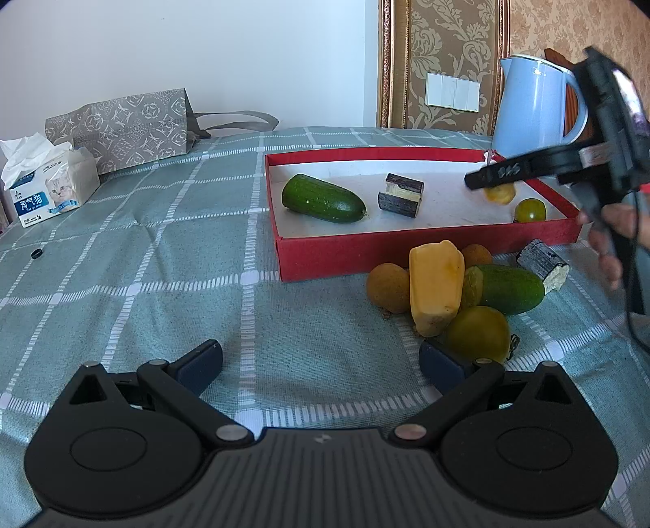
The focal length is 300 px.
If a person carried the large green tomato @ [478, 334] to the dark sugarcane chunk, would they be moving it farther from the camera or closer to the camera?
farther
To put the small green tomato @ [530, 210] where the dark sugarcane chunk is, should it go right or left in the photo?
left
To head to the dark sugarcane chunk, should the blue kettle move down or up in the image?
down
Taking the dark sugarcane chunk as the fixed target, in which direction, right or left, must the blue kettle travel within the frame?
left
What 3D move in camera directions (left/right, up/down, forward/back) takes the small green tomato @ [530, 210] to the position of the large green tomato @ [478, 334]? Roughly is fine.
left: 0.13 m / down: 0.09 m / back: 0.11 m
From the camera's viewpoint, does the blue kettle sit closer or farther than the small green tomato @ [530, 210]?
farther
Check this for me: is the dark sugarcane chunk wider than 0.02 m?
yes
